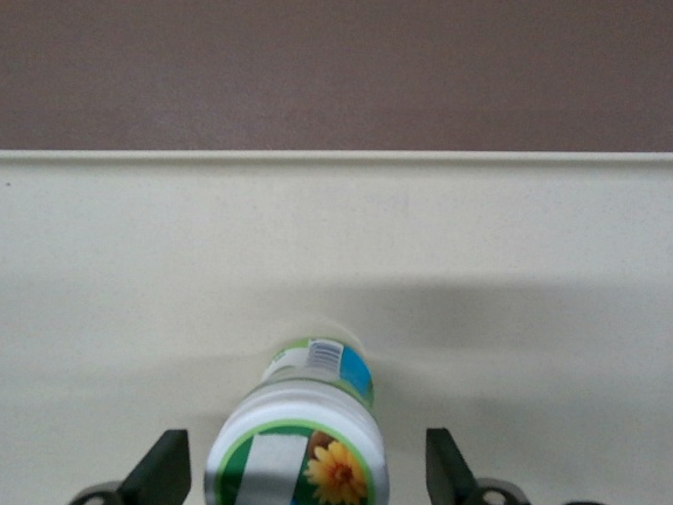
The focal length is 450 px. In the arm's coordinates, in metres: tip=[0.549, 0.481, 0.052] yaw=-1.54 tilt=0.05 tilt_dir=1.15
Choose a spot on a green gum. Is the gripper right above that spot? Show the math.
Green gum: pixel (297, 470)
Spot straight below the gripper: (309, 436)
Offset right in the picture ~ -0.001 m
Offset up in the picture ~ 0.001 m
Picture right, in the arm's axes = (cos(yaw), sin(yaw)) = (cos(-1.54), sin(-1.54)) = (0.031, -1.000)
Picture up, in the arm's axes = (-sin(yaw), cos(yaw)) = (1.000, 0.031)
Move = offset right * picture right + offset up * picture up = -0.001 * (0.031, -1.000) + 0.001 * (1.000, 0.031) = (0.001, 0.001) m
Target = tip + move = (0.549, 0.481) + (0.001, 0.001) = (0.550, 0.482) m
Length of the move = sqrt(0.001**2 + 0.001**2) = 0.001 m
Lined up (within 0.02 m)? 0.001 < 0.02, so yes
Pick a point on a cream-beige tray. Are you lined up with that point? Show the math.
Cream-beige tray: pixel (98, 293)
Spot straight below the gripper: (309, 436)
Offset right in the picture ~ -0.104 m
Offset up in the picture ~ 0.043 m
Picture right, in the arm's axes = (cos(yaw), sin(yaw)) = (cos(-1.54), sin(-1.54)) = (0.031, -1.000)
Picture up, in the arm's axes = (-sin(yaw), cos(yaw)) = (1.000, 0.031)
Move = offset right * picture right + offset up * picture up = -0.104 * (0.031, -1.000) + 0.043 * (1.000, 0.031) = (0.040, 0.105) m
Target = tip + move = (0.549, 0.481) + (0.040, 0.105) = (0.589, 0.586) m
Length of the move = sqrt(0.040**2 + 0.105**2) = 0.112 m
Lined up (within 0.02 m)? 0.112 >= 0.02, so no
